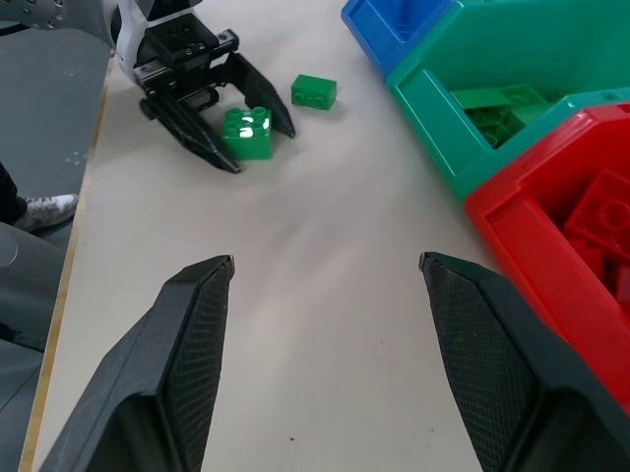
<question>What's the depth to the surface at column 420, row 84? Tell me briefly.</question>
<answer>Looks like 0.250 m.</answer>
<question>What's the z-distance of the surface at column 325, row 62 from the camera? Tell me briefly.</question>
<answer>0.345 m or so.</answer>
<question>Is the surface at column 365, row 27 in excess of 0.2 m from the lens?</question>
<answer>Yes</answer>
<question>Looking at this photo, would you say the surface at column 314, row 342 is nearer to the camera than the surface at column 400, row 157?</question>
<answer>Yes</answer>
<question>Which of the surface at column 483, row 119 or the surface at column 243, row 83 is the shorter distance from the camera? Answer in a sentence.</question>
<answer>It looks like the surface at column 483, row 119 is nearer.</answer>
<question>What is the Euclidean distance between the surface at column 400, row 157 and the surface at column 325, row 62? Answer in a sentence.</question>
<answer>That's roughly 0.131 m.</answer>
